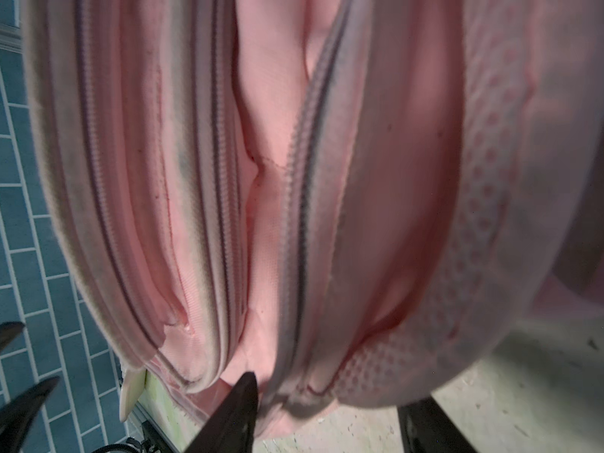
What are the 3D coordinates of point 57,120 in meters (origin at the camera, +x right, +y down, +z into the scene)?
(-0.080, -0.032, 0.093)

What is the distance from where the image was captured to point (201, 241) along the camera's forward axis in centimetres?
10.0

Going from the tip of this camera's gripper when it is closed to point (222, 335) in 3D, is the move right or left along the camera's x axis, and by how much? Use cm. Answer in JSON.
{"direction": "left", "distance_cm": 4.2}

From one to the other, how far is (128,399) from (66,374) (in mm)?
265

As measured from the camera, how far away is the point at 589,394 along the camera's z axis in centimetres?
7.2

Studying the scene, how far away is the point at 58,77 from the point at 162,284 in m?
0.078

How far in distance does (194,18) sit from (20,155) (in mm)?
770

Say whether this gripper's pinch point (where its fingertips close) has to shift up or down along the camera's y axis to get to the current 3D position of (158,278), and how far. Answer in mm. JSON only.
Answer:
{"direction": "up", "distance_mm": 32}

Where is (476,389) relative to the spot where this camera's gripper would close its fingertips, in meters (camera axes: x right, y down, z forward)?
(0.064, 0.008, 0.003)

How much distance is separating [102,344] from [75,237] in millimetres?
739

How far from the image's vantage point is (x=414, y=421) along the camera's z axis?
0.069 metres

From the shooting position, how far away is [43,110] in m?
0.090

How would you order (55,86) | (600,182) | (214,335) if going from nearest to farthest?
(600,182), (55,86), (214,335)

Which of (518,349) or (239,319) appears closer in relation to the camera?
(518,349)

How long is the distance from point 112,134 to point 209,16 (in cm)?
5.4

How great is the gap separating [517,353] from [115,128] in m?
0.167

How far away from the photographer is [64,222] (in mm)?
101

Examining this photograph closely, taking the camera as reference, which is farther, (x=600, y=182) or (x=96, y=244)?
(x=96, y=244)

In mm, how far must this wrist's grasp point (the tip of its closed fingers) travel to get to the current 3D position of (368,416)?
70

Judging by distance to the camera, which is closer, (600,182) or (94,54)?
(600,182)

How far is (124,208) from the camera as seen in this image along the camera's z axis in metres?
0.109

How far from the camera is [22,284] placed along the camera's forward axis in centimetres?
58.3

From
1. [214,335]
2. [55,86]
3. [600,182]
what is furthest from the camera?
[214,335]

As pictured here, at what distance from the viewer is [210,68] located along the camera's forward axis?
0.083m

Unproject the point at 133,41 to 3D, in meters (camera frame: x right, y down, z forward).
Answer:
(-0.058, -0.060, 0.096)

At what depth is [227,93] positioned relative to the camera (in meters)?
0.086

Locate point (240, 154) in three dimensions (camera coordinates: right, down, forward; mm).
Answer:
(-22, -24, 95)
